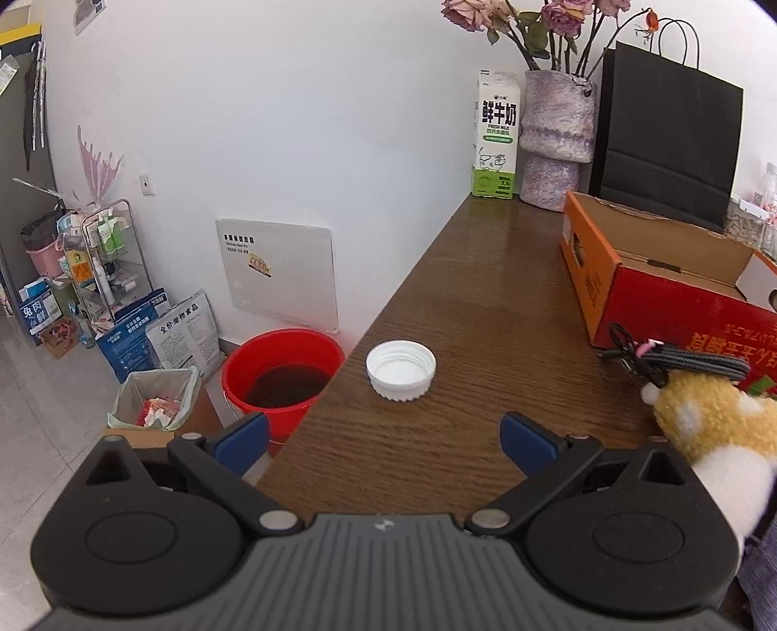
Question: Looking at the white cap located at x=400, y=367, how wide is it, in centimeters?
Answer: About 4.0 centimeters

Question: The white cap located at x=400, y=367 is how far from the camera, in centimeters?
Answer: About 21.6 centimeters

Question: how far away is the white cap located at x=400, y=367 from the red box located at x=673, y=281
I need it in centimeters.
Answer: About 20.4 centimeters

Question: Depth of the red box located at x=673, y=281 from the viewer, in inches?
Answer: About 7.8 inches

